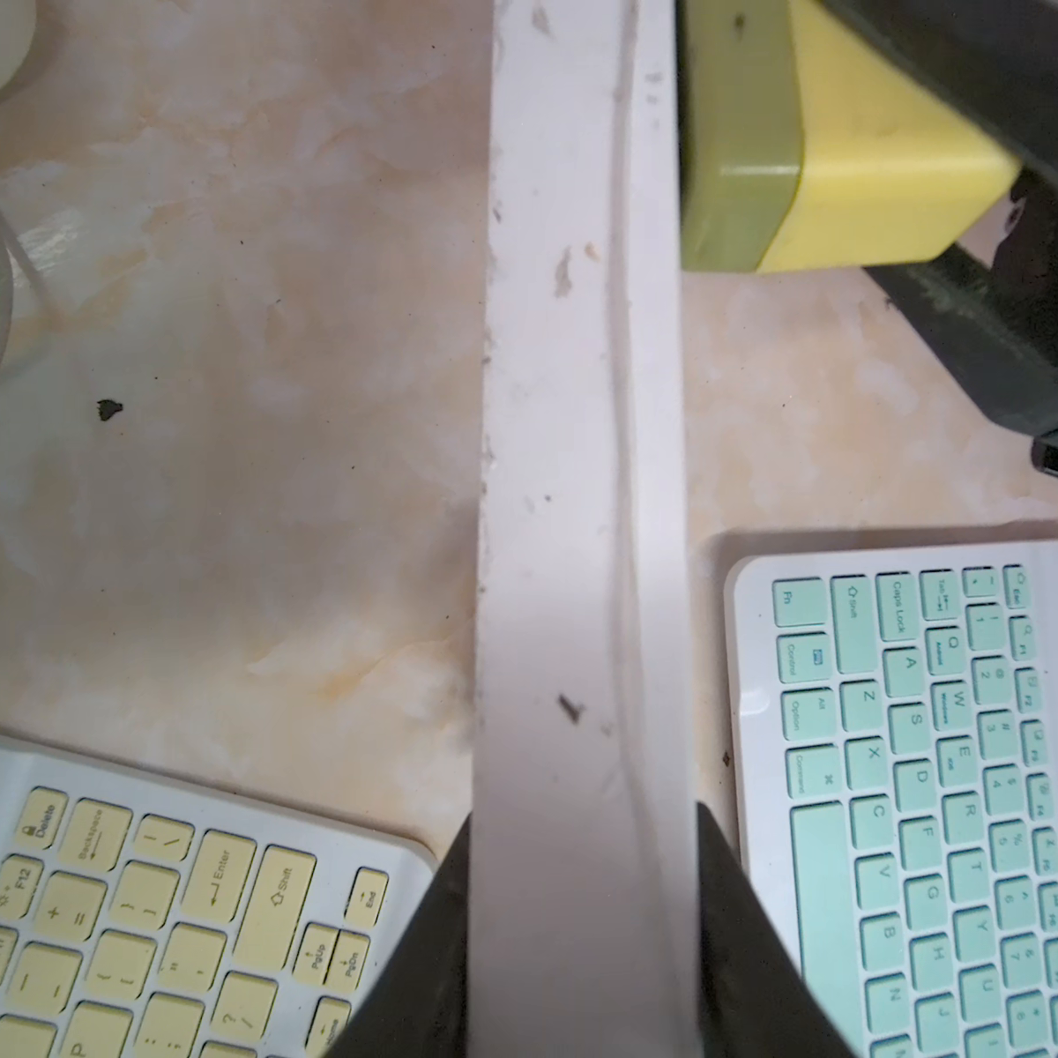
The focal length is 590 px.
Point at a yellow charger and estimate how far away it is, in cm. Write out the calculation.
Position in the image: (835, 170)
Opposite edges: (682, 136), (986, 136)
Size in the image = 986 - 682 = 304 px
Actual size ≈ 4.0 cm
Distance from the camera = focal length · actual size / size in the image = 590 · 4.0 / 304 = 7.8 cm
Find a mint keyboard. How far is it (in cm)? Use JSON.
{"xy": [912, 685], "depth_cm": 19.8}
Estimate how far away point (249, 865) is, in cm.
16.5
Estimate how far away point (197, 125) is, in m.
0.185
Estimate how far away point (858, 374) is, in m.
0.216
